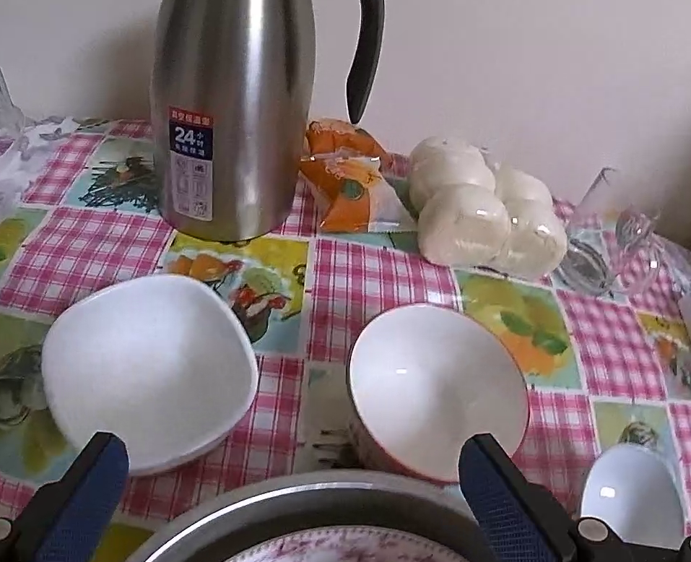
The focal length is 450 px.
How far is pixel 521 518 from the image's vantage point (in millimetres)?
78

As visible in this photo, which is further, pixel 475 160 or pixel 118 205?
pixel 475 160

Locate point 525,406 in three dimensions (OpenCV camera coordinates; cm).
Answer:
(10.8, 7.1, 24.0)

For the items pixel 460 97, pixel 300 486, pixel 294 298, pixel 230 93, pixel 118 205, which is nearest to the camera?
pixel 300 486

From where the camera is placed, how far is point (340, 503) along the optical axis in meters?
0.180

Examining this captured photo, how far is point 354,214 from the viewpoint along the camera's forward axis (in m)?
0.373

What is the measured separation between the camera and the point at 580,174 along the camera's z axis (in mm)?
547

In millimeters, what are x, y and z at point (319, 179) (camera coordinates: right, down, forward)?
(-22, -91, 392)

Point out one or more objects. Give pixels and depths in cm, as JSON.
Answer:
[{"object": "steel thermos jug", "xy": [239, 110], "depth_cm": 28.0}, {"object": "red-rimmed round bowl", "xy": [437, 391], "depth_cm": 30.3}, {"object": "squarish white bowl", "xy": [149, 370], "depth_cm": 26.3}, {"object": "grey metal pan", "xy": [149, 550], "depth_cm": 14.3}]

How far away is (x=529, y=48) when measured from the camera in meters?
0.432

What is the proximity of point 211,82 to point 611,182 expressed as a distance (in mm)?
365

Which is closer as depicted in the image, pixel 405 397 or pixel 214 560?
pixel 214 560

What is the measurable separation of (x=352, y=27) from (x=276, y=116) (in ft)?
0.678

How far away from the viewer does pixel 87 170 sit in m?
0.386

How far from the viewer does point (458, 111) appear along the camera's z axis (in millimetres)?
492

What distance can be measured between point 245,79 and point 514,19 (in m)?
0.335

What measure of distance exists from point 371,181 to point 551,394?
0.235m

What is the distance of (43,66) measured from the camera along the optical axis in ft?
1.337
